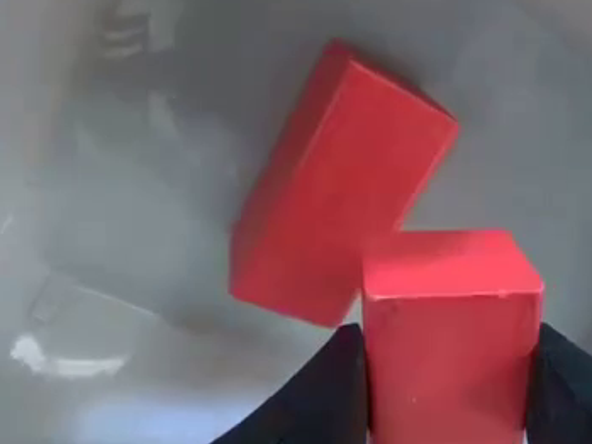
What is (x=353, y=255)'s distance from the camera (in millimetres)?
132

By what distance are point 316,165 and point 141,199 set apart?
0.060m

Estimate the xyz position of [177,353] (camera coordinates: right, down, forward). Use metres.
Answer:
(-0.037, 0.043, 0.183)

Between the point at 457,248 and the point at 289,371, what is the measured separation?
0.110m

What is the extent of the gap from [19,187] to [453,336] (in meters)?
0.121

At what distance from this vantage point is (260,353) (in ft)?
0.613

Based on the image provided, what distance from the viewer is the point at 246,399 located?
0.640 feet

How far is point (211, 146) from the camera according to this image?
0.155 m

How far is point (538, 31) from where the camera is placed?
14.1 centimetres

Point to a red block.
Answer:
(448,375)

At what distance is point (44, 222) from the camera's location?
6.30 inches

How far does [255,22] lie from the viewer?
0.456 feet

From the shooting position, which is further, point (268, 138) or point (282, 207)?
point (268, 138)

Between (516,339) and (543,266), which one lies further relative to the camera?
(543,266)

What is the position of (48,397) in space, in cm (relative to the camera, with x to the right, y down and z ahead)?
(-7.8, 5.6, 18.6)

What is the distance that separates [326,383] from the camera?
7.8 cm

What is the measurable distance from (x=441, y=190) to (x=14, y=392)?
0.147 m
